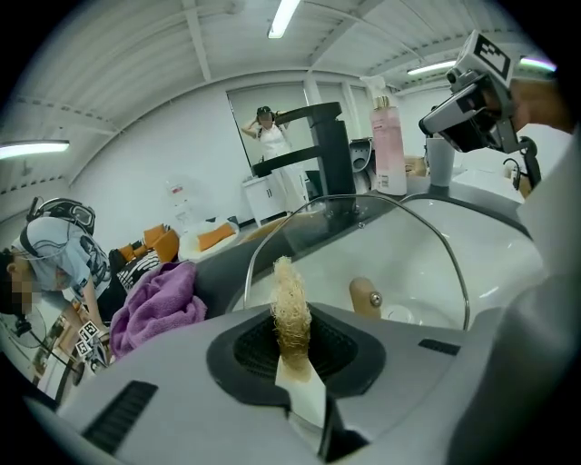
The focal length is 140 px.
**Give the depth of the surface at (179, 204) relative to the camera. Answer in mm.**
About 1863 mm

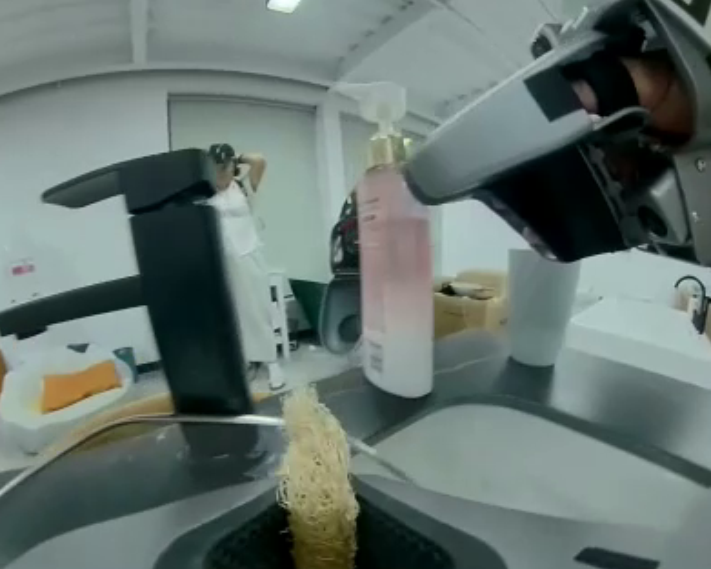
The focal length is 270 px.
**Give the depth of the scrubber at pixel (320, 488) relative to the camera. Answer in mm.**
About 67 mm

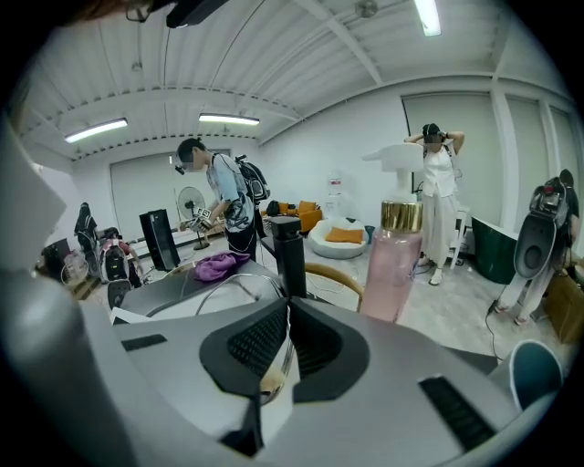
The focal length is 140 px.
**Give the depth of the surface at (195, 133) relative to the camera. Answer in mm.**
About 2751 mm

